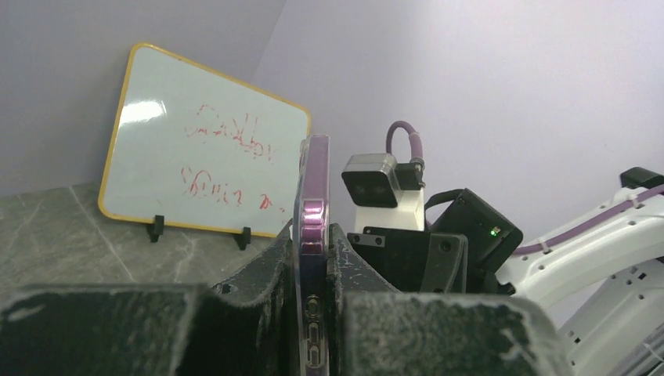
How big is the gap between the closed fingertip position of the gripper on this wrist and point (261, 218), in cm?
50.8

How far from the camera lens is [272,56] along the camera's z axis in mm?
790

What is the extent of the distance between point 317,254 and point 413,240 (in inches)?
6.44

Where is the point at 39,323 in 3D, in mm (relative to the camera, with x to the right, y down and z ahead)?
(-29, 13, 33)

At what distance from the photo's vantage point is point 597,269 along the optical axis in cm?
33.4

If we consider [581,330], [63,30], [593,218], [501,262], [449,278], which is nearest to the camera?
[449,278]

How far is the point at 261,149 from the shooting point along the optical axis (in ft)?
2.135

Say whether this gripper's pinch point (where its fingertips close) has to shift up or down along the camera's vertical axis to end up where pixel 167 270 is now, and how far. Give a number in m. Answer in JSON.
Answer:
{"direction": "down", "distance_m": 0.098}

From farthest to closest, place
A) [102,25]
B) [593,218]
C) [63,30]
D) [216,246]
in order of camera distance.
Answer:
[216,246] > [102,25] > [63,30] > [593,218]

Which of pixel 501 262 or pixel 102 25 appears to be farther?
pixel 102 25

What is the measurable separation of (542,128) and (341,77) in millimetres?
419

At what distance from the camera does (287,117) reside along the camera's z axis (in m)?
0.693

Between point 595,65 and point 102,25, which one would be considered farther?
point 595,65

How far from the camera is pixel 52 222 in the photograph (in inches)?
17.90

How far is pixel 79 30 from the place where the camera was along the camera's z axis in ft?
1.429

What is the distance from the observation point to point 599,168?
633 mm

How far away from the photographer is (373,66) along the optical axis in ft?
2.375

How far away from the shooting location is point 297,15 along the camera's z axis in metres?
0.756

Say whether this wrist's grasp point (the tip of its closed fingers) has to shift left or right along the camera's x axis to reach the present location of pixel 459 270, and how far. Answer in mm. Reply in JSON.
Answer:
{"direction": "right", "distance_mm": 91}

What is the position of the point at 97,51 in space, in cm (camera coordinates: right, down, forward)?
(-32.9, -19.6, 47.1)

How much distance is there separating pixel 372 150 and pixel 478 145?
0.722ft

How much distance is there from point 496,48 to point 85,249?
0.764 m

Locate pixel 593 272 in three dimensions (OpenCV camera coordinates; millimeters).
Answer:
(262, 83, 334)

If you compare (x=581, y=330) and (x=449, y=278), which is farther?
(x=581, y=330)

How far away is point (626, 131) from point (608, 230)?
419 mm

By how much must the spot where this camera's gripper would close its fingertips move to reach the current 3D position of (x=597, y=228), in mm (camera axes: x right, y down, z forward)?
(274, 21, 187)

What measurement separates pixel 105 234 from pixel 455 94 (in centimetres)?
66.4
